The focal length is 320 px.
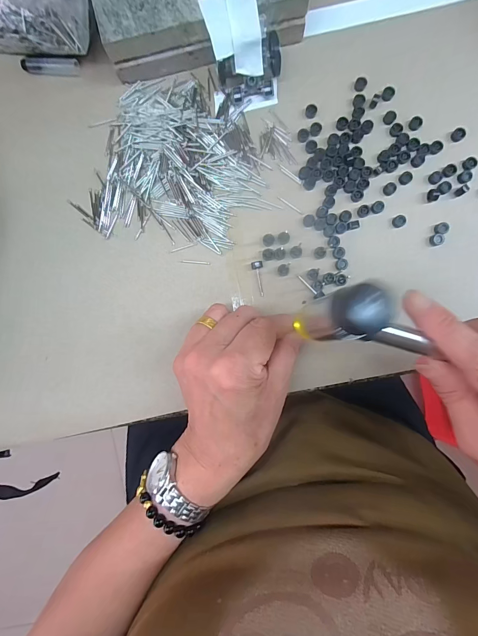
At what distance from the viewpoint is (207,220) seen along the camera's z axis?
26.0 cm

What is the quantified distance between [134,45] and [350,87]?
165 mm

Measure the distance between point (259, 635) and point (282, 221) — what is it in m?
0.26

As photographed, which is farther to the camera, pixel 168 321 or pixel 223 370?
pixel 168 321

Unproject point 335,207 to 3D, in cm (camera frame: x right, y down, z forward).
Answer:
(7.6, -8.7, 25.5)

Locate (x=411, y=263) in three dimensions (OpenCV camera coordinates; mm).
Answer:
(135, -43, 254)

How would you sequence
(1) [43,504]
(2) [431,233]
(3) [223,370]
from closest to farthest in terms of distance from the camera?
1. (3) [223,370]
2. (2) [431,233]
3. (1) [43,504]

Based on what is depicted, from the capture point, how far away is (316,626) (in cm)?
15.9

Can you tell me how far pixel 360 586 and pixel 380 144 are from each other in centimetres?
29.3

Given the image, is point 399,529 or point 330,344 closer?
point 399,529

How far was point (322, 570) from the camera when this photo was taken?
181 millimetres

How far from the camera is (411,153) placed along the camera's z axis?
0.25 metres

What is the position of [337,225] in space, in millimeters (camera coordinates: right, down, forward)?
(78, -73, 255)

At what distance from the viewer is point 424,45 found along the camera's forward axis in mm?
253

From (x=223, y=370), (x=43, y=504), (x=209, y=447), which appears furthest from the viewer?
(x=43, y=504)

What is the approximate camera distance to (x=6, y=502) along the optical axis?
1622 millimetres

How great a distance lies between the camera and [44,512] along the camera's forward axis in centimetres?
180.7

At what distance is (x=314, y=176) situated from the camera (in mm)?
255

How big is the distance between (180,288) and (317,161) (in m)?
0.15

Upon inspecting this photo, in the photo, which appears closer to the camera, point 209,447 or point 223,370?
point 223,370

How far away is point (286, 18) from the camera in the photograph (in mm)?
237

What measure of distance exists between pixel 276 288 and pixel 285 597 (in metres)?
0.19

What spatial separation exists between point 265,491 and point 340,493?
56mm
